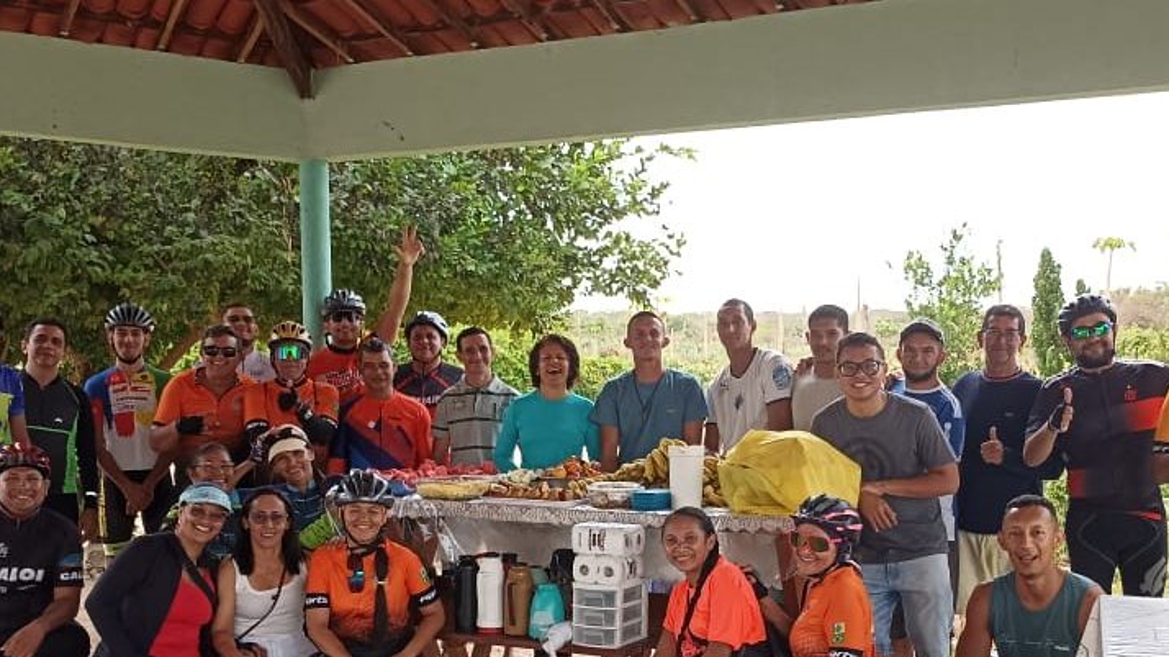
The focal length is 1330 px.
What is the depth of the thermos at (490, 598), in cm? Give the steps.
Opposite edges: (490, 554), (489, 632)
Actual span parallel to the image plane ≈ 33.1 cm
Apparent span = √((490 − 489)² + (632 − 554)²) = 78 px
Distance from the camera = focal length × actual span ÷ apparent span = 1330 × 33.1 ÷ 78 = 564.4 cm
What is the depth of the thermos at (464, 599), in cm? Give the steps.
Opposite edges: (462, 556), (462, 633)
Actual span parallel to the image plane ≈ 32.6 cm
Apparent span = 633 − 556 = 77 px
Distance from the camera = focal length × actual span ÷ apparent span = 1330 × 32.6 ÷ 77 = 563.1 cm
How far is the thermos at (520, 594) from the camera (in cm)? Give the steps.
Opposite edges: (521, 562), (515, 636)
Actual span parallel to the image plane ≈ 31.0 cm
Apparent span = √((521 − 515)² + (636 − 562)²) = 74 px
Distance from the camera = focal length × actual span ÷ apparent span = 1330 × 31.0 ÷ 74 = 557.2 cm
